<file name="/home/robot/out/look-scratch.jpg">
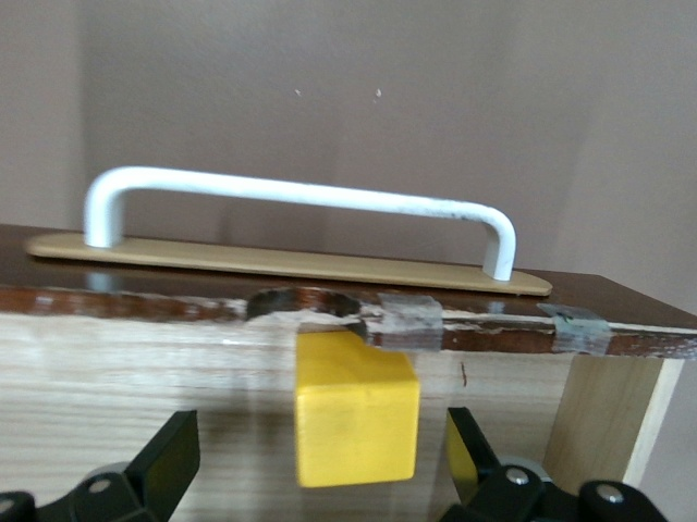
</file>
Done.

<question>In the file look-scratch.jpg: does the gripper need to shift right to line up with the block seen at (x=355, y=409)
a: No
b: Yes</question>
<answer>b</answer>
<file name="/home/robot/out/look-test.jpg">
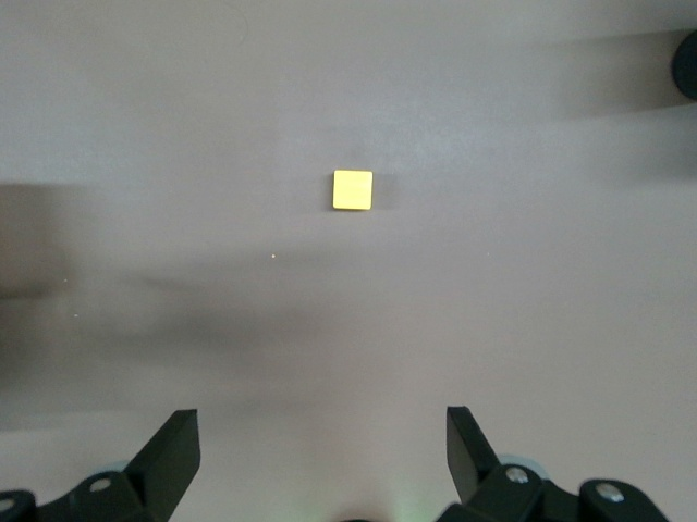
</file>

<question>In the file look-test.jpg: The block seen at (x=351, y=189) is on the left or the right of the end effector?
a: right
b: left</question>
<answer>a</answer>
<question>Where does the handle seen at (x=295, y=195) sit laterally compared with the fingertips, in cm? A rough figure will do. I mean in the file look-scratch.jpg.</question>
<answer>left: 1 centimeter</answer>
